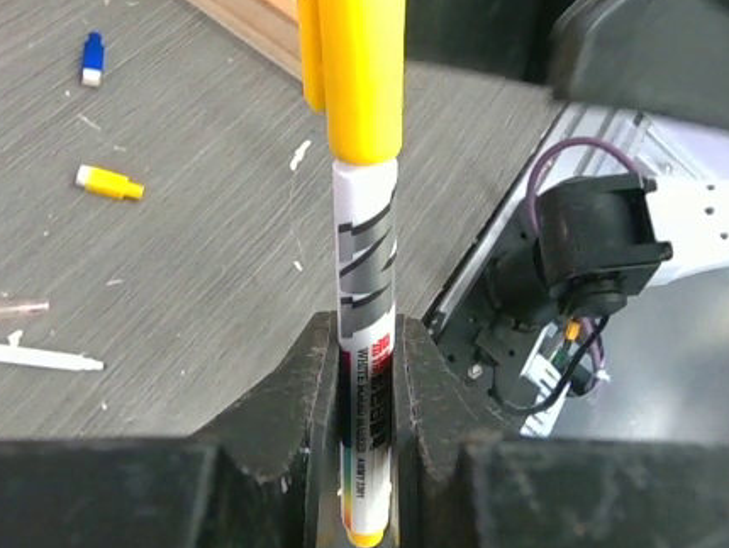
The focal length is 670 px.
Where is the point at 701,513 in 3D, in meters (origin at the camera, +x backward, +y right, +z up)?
(-0.032, 0.016, -0.012)

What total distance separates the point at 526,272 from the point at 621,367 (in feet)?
0.516

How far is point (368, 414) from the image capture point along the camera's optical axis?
0.123 m

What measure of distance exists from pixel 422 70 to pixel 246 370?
0.325m

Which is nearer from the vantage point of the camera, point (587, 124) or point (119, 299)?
point (119, 299)

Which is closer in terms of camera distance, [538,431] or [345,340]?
[345,340]

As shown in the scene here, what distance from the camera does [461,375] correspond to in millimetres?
494

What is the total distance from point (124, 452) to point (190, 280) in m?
0.416

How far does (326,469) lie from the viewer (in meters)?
0.102

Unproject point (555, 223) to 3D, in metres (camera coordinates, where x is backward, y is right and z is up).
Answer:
(-0.436, 0.126, 0.034)

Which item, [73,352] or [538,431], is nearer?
[73,352]

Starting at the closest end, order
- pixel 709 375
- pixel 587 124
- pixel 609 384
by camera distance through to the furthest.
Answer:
pixel 609 384
pixel 709 375
pixel 587 124

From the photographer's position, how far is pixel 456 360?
498 mm

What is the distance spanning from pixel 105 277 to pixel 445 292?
0.823ft

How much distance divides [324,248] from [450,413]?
0.403m

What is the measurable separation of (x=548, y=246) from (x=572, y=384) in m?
0.155

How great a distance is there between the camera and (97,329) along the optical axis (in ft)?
1.318

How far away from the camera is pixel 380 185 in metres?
0.098

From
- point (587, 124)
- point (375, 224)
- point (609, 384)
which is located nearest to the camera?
point (375, 224)

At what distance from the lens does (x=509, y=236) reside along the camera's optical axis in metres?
0.562

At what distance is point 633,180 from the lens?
428 mm

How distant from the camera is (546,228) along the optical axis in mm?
445

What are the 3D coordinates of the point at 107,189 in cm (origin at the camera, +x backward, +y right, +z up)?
(-42.4, -16.4, 5.4)
